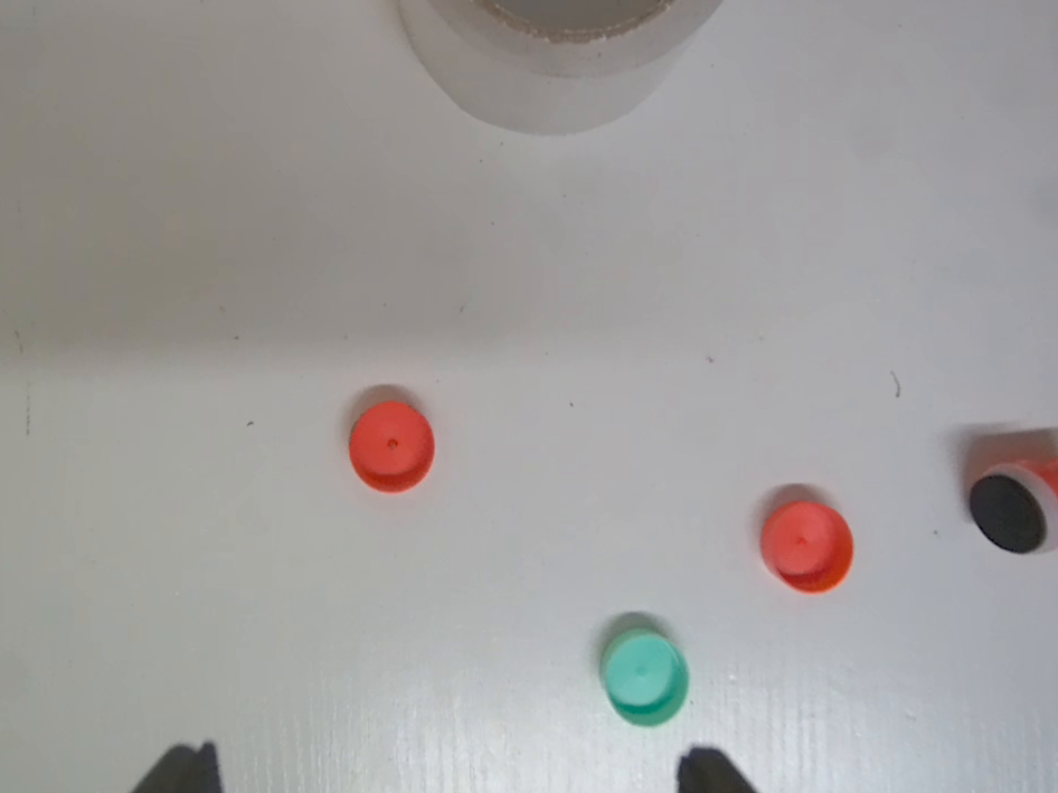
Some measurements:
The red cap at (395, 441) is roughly 26 millimetres across.
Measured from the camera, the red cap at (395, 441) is 234 millimetres away.
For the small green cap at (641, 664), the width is 25 millimetres.
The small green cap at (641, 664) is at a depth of 234 millimetres.
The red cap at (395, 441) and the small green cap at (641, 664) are 101 millimetres apart.
